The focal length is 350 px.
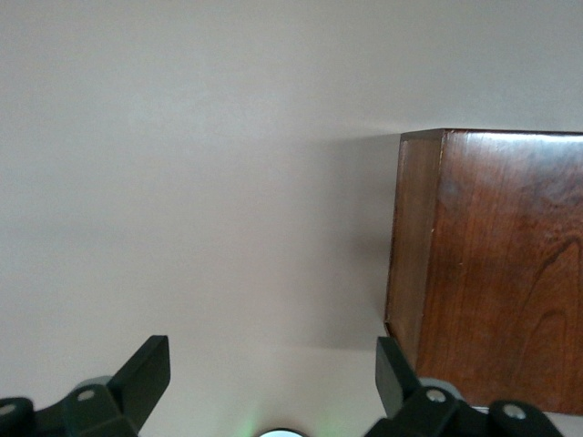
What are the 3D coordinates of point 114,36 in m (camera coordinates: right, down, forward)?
(-0.302, -0.311, 0.586)

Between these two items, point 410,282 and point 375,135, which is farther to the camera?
point 375,135

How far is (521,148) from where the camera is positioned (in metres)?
0.377

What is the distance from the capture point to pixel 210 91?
0.594 meters

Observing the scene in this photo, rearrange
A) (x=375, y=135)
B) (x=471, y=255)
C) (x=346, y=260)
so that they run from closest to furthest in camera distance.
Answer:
(x=471, y=255)
(x=375, y=135)
(x=346, y=260)

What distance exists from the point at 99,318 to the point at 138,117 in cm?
40.4

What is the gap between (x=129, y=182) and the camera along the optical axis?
63.9 cm

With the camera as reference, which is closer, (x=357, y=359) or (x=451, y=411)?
(x=451, y=411)

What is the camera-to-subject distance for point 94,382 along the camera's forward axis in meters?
0.123

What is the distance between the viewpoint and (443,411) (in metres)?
0.101

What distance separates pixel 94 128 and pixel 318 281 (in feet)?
1.596

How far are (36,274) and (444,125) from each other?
2.657 feet

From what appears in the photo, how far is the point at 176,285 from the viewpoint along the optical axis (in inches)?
26.63

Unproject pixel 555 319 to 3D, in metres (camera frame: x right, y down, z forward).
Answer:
(0.309, 0.115, 0.415)

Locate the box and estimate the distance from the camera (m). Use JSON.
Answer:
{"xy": [492, 273], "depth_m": 0.409}

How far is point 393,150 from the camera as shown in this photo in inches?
23.26

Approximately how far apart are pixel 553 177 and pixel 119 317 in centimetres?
74.6

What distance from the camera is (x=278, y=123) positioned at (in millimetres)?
598
